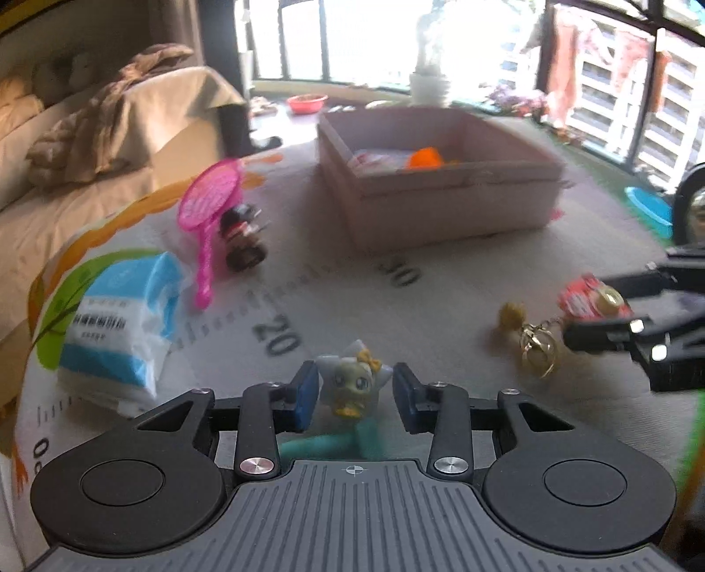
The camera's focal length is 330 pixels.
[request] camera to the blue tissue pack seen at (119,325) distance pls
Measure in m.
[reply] ~0.150 metres
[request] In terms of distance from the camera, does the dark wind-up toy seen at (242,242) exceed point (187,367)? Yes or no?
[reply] yes
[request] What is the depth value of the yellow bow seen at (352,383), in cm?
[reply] ~13.6 centimetres
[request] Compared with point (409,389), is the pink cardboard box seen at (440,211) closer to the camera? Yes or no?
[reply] no
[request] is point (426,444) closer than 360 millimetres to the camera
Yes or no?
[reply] yes
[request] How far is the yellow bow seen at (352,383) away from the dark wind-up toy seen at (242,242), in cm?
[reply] ~15.0 centimetres
